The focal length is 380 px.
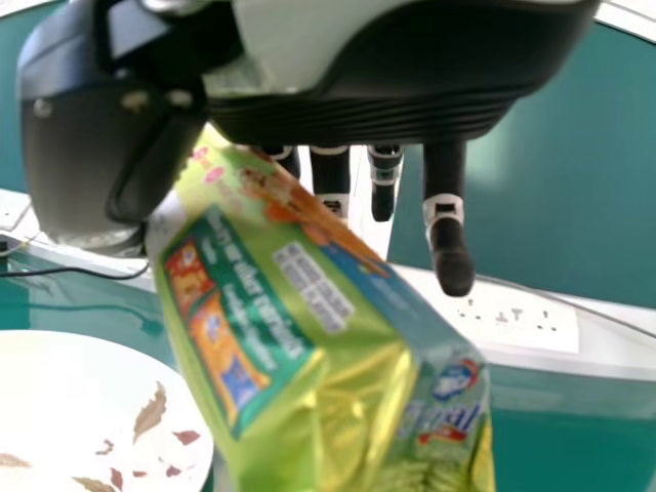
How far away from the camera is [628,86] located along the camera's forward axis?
0.484 metres

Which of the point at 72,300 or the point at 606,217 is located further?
the point at 606,217

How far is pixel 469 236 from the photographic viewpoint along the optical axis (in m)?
0.563

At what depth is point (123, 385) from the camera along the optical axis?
0.902ft

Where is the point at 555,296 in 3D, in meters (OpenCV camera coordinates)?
(0.291, 0.082, 0.516)

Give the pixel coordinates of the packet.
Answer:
[308, 338]

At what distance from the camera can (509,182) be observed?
1.788 feet

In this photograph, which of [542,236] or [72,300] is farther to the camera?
[542,236]

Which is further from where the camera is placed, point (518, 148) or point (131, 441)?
point (518, 148)

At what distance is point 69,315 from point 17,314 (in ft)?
0.248

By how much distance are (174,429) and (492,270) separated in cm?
47.5

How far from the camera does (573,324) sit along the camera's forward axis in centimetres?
48.8

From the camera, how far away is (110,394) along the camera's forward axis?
0.259m

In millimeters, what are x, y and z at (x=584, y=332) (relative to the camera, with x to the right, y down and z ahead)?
(325, 131, 482)

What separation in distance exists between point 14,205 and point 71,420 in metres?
0.672

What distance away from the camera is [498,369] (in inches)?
18.01

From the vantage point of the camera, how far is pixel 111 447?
20.2 centimetres

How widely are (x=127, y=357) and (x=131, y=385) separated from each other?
0.039 meters
